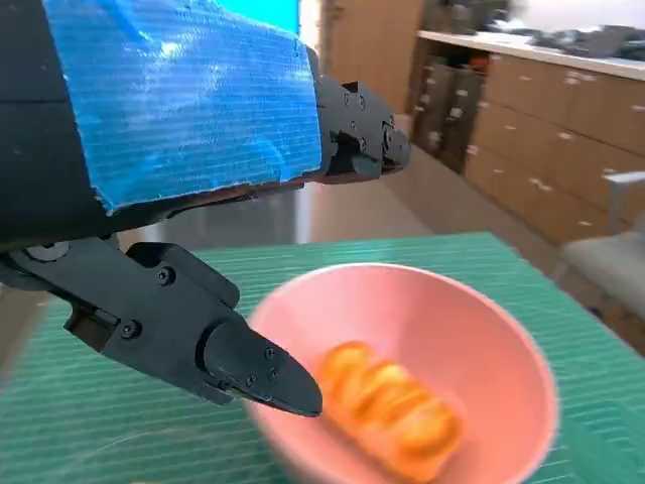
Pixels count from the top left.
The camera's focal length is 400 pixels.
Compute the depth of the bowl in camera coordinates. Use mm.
342 millimetres
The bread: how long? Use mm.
107 millimetres
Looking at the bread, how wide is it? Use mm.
61 millimetres
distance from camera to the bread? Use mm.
257 millimetres
